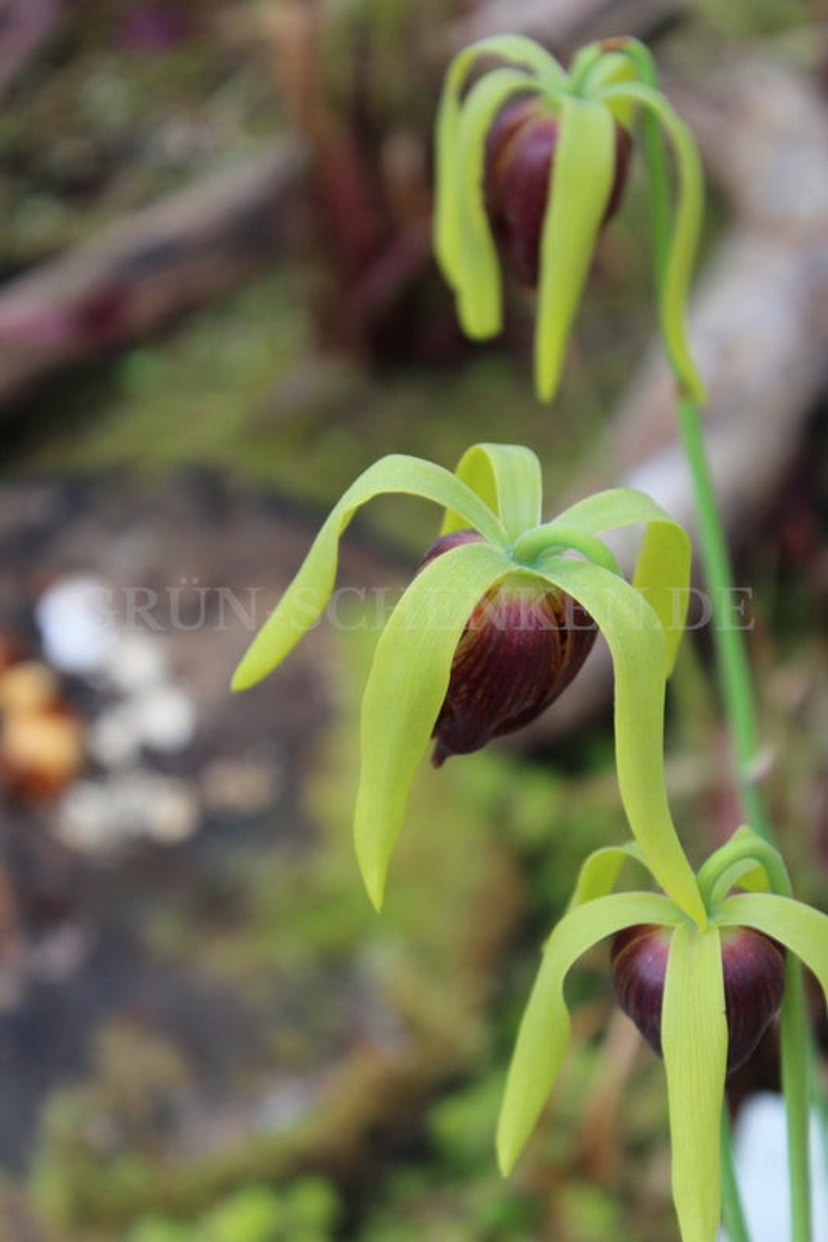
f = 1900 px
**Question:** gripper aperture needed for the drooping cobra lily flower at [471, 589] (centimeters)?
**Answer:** ~5.1 centimeters

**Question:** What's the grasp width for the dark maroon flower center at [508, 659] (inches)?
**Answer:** ~0.8 inches

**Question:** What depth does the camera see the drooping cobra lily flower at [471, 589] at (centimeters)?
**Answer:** ~20.1 centimeters

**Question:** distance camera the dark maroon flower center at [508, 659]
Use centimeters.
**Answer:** ~21.4 centimeters

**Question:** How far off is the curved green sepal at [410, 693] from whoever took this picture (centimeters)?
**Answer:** ~20.0 centimeters

